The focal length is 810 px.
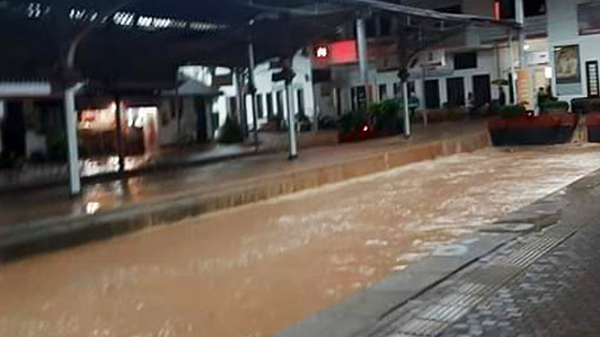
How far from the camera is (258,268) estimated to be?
722 centimetres

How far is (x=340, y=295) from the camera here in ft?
19.2

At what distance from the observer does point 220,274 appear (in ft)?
23.2

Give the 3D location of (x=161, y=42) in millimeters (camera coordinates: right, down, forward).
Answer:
(-3276, -2995, 19191)

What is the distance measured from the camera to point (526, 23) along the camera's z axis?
31933mm

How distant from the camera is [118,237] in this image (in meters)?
9.69

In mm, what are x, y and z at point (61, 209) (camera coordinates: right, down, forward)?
(-2998, 510, 10198)

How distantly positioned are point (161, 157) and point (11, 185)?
6322mm

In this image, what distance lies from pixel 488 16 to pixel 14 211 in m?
26.1

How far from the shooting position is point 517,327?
4221 mm

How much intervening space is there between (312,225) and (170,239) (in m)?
1.67

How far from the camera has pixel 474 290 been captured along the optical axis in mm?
5118

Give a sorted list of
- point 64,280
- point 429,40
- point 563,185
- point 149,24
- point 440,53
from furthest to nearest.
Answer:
point 440,53 → point 429,40 → point 149,24 → point 563,185 → point 64,280

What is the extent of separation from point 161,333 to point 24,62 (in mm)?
12642

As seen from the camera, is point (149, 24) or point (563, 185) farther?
point (149, 24)

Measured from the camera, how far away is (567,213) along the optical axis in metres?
7.83

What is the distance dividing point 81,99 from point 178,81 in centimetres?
427

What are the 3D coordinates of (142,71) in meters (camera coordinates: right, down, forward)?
(-4.01, -2.47, 20.66)

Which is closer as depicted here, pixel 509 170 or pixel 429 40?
pixel 509 170

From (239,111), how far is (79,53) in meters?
9.23

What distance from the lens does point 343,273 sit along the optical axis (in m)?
6.69

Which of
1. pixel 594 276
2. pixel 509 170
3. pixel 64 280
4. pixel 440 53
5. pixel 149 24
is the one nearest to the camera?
pixel 594 276

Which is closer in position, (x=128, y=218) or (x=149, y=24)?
(x=128, y=218)
